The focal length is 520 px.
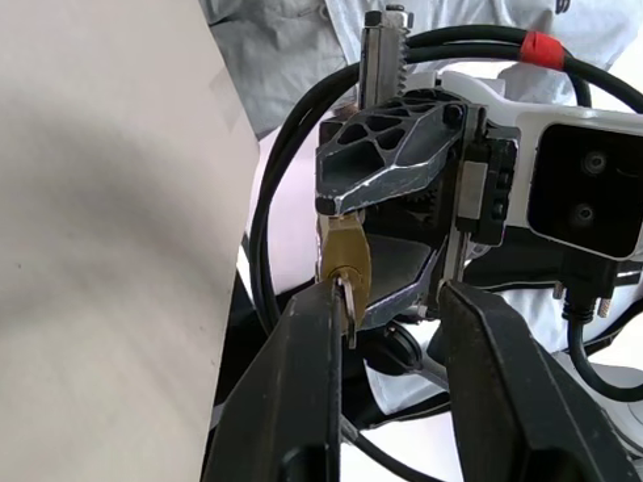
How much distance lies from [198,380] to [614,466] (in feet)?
0.893

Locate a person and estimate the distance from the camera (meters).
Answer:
[449, 1], 0.778 meters

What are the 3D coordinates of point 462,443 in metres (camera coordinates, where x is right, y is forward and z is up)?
(0.022, 0.079, -0.032)

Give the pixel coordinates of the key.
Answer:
(351, 314)

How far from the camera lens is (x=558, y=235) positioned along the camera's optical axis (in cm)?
17.7

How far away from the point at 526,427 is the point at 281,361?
3.3 centimetres

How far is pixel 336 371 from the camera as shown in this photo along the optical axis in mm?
68

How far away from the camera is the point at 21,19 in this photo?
0.247m

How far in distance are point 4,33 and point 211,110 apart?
0.296 meters

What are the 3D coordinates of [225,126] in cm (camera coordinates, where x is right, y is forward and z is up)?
(-10.1, 55.9, 12.1)

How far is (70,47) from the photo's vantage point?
283mm

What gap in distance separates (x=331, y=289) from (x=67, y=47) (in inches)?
10.18

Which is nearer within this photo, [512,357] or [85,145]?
[512,357]

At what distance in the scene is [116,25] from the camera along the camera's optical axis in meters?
0.353

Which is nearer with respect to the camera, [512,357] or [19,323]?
[512,357]

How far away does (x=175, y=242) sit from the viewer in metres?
0.339

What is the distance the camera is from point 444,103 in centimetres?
16.2

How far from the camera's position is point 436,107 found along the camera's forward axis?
6.25 inches

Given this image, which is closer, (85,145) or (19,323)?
(19,323)
